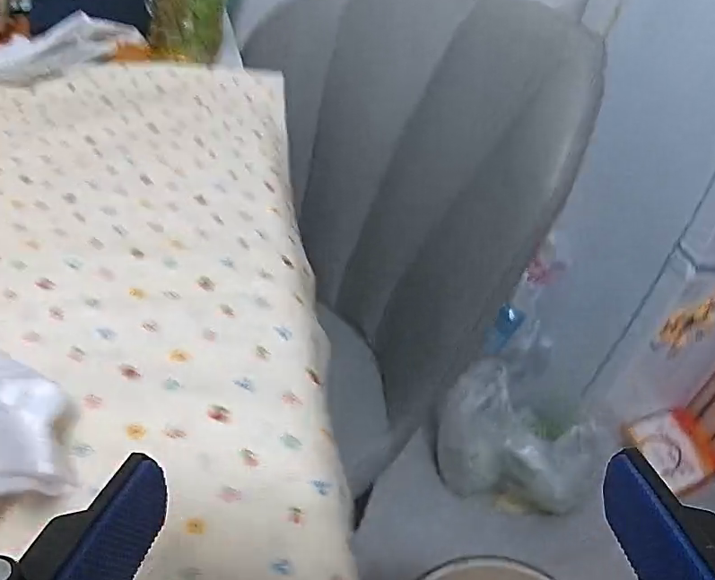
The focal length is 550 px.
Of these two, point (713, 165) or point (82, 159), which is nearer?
point (82, 159)

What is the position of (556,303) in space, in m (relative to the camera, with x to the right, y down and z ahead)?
(0.443, 0.029, 1.172)

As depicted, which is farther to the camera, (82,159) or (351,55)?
(351,55)

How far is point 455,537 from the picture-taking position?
98.3cm

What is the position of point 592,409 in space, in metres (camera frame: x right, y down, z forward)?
(0.440, 0.223, 0.951)

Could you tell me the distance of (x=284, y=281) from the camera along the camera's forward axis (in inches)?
12.20

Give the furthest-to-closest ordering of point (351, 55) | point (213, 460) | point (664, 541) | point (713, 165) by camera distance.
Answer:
point (713, 165)
point (351, 55)
point (213, 460)
point (664, 541)

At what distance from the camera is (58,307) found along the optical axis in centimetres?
25.2

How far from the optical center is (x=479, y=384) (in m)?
1.015

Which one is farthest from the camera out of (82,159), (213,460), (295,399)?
(82,159)

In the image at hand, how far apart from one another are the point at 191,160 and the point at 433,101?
13.35 inches

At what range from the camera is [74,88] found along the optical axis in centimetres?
45.5

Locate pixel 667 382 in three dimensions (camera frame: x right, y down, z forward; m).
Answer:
(0.705, 0.209, 1.105)

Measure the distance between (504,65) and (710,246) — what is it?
541mm

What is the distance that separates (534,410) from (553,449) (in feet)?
0.343

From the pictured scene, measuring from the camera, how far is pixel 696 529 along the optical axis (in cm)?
7.3

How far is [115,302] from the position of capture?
26.4 cm

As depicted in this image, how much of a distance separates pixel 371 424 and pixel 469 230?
0.244 metres

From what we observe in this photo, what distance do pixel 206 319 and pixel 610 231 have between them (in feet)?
3.132

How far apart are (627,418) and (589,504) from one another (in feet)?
0.733

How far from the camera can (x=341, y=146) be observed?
69.5 centimetres

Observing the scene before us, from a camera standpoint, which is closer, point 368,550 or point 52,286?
point 52,286

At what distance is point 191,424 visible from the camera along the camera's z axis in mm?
221
